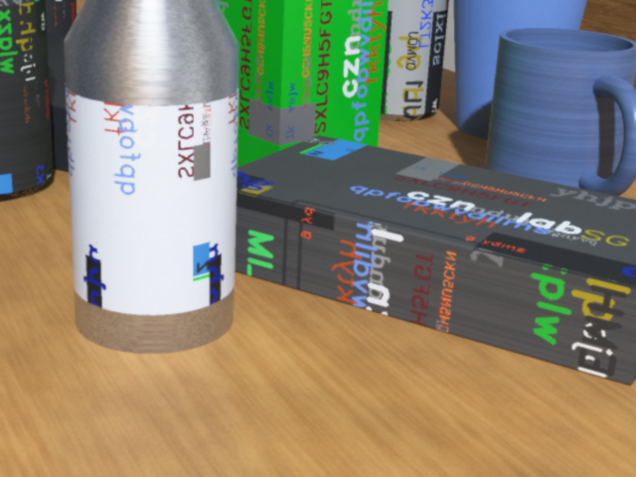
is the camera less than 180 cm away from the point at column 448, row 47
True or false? false
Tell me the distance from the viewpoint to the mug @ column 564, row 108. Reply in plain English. 48.6 cm, roughly.
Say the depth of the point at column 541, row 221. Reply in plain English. About 39.4 cm.
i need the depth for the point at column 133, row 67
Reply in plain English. About 31.8 cm.
